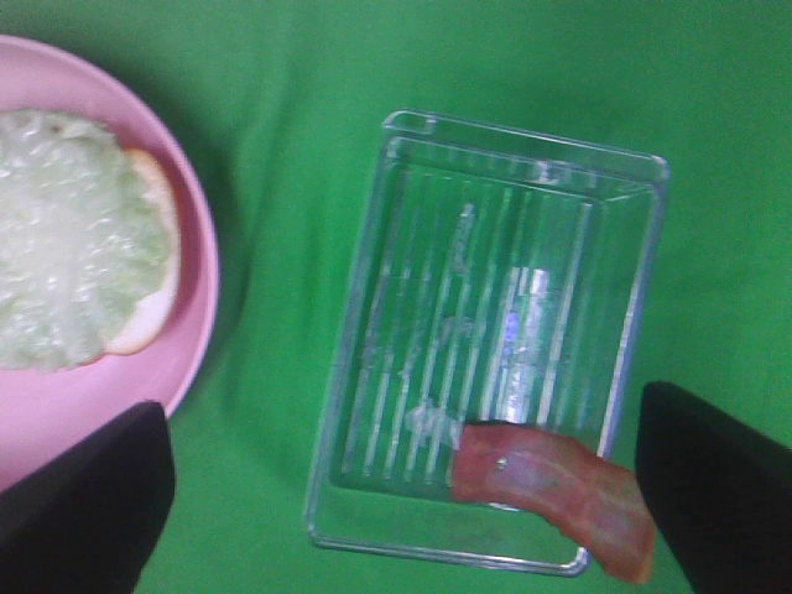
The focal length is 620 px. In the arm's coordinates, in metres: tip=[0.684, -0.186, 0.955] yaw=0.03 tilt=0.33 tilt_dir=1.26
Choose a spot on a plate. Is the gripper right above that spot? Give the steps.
Plate: at (51, 411)
Spot straight below the gripper: (343, 314)
Offset right in the picture ≈ -0.139 m
Offset up in the picture ≈ -0.047 m
Picture right, in the arm's axes = (cos(yaw), sin(yaw)) = (cos(0.03), sin(0.03)) = (1.000, 0.030)
Picture up, in the arm's axes = (-sin(yaw), cos(yaw)) = (-0.030, 1.000)
Move = offset right · picture right + offset up · picture up = -0.139 · (1.000, 0.030) + (-0.047) · (-0.030, 1.000) = (-0.138, -0.051) m
New position = tip + move = (0.684, -0.186) + (-0.138, -0.051) = (0.546, -0.237) m
Distance to move = √((-0.138)² + (-0.051)²) = 0.147 m
Lined up (within 0.02 m)? 0.147 ≥ 0.02, so no
